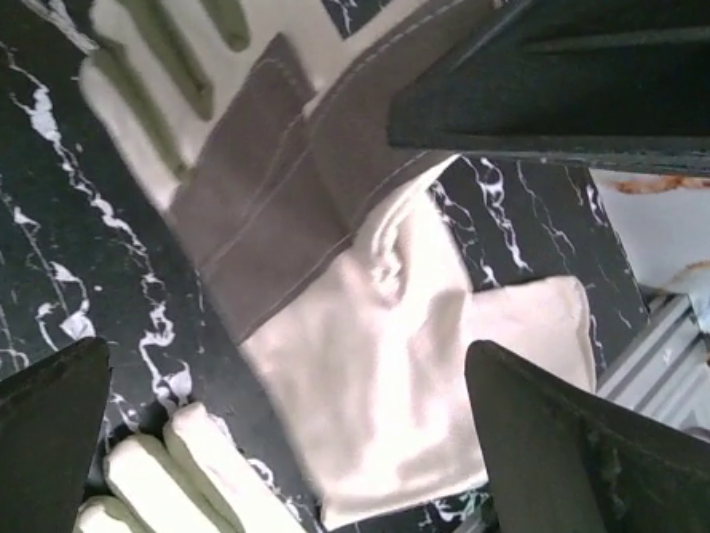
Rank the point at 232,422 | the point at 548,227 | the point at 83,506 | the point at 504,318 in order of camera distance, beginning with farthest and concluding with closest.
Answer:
the point at 548,227, the point at 504,318, the point at 232,422, the point at 83,506

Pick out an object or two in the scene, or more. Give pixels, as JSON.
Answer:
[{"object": "flat glove", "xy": [318, 236]}]

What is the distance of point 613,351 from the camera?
1.821ft

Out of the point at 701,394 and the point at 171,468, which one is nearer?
the point at 171,468

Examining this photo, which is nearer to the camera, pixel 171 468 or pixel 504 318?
pixel 171 468

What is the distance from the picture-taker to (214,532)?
323mm

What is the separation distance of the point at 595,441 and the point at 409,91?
96 mm

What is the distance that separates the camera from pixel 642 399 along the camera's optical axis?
0.579 m

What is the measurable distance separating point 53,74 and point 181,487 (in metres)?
0.224

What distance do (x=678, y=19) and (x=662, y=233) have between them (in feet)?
1.729

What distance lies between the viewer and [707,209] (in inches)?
22.66

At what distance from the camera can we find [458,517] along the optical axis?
0.445 m

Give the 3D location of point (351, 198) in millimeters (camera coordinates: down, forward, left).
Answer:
(-19, 180, 1)

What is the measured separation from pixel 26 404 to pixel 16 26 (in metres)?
0.273

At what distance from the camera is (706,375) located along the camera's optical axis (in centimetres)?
63.5

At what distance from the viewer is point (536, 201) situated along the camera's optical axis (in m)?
0.513

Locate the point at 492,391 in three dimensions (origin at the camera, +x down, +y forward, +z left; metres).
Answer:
(0.026, 0.135, -0.029)

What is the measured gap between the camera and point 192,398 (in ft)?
1.109
